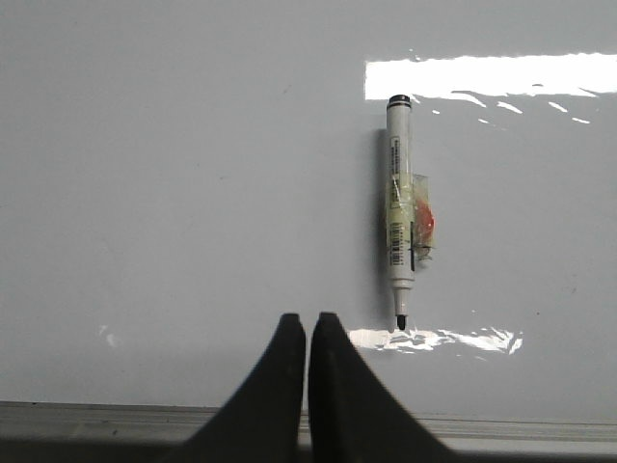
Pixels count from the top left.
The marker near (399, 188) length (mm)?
139 mm

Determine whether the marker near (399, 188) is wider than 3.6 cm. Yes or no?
No

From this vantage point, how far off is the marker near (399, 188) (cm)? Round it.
27 cm

